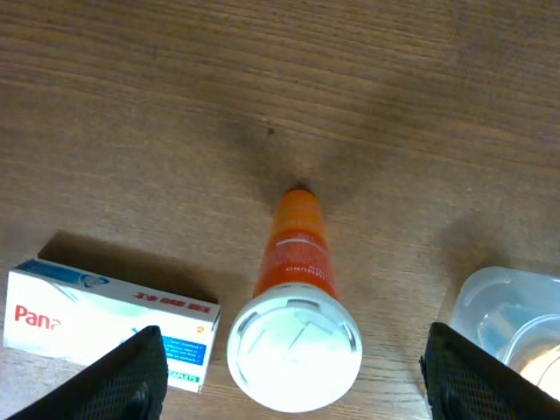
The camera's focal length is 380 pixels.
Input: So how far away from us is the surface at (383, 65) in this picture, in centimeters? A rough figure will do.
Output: 20 centimeters.
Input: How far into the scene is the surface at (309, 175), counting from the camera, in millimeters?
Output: 221 millimeters.
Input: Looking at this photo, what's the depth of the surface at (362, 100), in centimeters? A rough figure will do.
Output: 21 centimeters.
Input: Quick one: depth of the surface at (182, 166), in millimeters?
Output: 225 millimeters.
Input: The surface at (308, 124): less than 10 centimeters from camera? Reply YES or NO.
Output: NO.
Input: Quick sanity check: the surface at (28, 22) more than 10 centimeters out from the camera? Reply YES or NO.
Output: YES.
